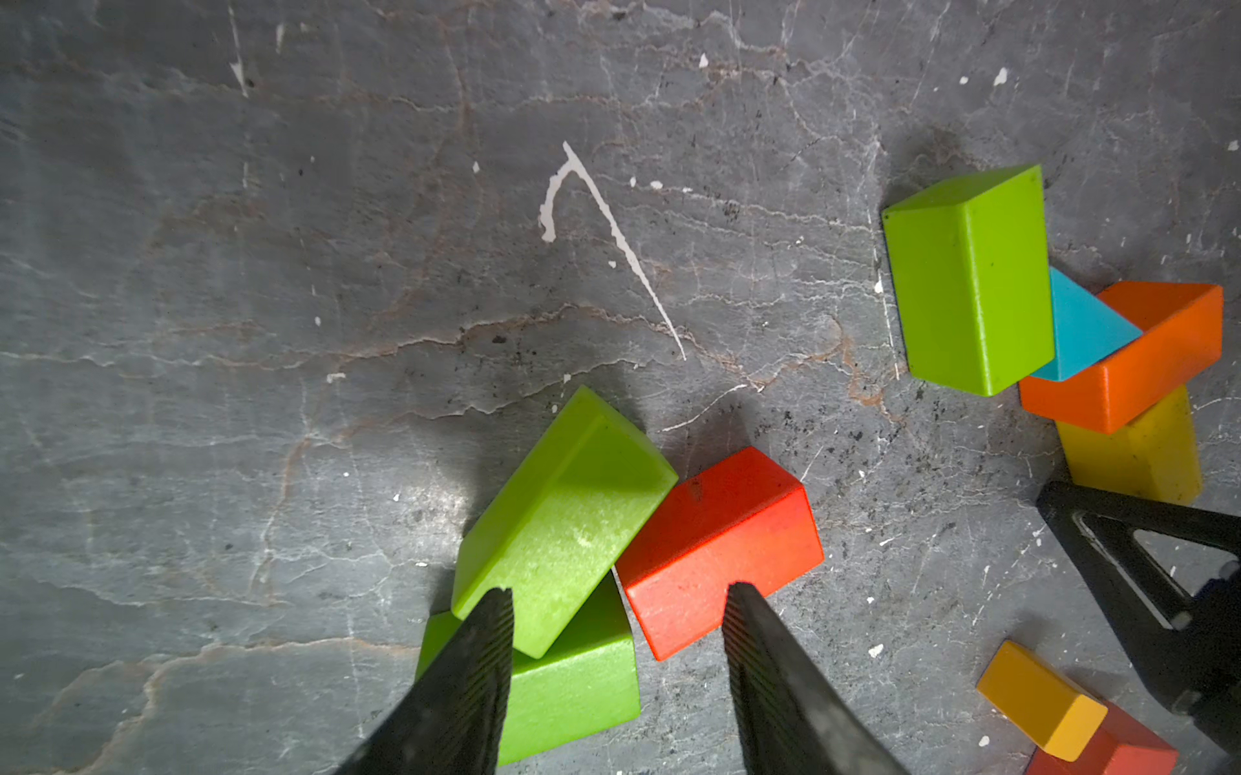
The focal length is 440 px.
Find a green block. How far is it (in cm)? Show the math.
Pixel: (967, 232)
Edges: (958, 178), (994, 394)
Size in pixels = sqrt((994 - 958)^2 + (394 - 178)^2) = 219 px
Actual size ≈ 6.4 cm
Depth = focal length * actual size / size in pixels = 440 * 6.4 / 219 = 12.9 cm
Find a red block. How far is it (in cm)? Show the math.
Pixel: (730, 528)
Edges: (628, 598), (804, 491)
Size in pixels = sqrt((804 - 628)^2 + (598 - 491)^2) = 206 px
Actual size ≈ 5.8 cm
Depth = focal length * actual size / size in pixels = 440 * 5.8 / 206 = 12.4 cm
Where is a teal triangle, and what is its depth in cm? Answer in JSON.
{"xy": [1092, 329], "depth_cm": 14.4}
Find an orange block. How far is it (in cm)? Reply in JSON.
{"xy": [1118, 389], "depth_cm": 15.4}
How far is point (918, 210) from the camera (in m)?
0.134
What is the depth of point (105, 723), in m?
0.122
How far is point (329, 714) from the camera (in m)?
0.137
